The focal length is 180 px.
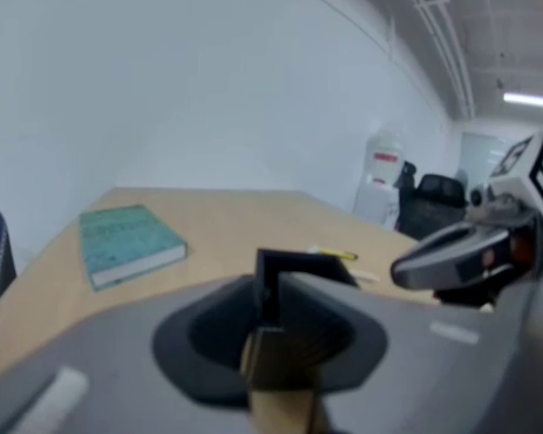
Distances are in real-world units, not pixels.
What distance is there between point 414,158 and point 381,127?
1.290 metres

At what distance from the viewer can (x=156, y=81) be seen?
0.522 metres

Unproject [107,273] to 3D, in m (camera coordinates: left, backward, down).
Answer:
(0.235, -0.199, 0.093)

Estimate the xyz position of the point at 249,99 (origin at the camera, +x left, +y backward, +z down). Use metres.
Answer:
(0.108, -0.745, -0.578)

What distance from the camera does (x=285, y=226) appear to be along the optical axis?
0.530 meters

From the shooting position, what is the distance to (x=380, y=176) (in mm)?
1287

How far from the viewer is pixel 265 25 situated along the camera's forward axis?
1.979ft

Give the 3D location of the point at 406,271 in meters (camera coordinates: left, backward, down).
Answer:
(-0.116, -0.133, 0.051)

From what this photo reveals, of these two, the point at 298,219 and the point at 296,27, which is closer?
the point at 298,219

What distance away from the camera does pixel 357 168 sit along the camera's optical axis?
1.341 metres

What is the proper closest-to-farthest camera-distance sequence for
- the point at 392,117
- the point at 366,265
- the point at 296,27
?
the point at 366,265
the point at 296,27
the point at 392,117

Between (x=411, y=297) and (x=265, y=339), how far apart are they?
329 millimetres

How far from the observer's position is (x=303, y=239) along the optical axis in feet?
1.523

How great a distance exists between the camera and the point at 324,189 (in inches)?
48.39

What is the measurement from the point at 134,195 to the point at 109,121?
34.3 centimetres

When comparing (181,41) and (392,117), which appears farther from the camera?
(392,117)

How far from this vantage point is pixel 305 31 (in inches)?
27.72

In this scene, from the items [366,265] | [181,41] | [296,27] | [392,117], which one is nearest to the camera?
[366,265]

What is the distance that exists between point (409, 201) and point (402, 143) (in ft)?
1.623

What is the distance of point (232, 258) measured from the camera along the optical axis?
13.56 inches

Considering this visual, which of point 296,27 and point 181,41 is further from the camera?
point 296,27

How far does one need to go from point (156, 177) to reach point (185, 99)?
37.8 centimetres

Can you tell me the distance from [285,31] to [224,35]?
1.225ft
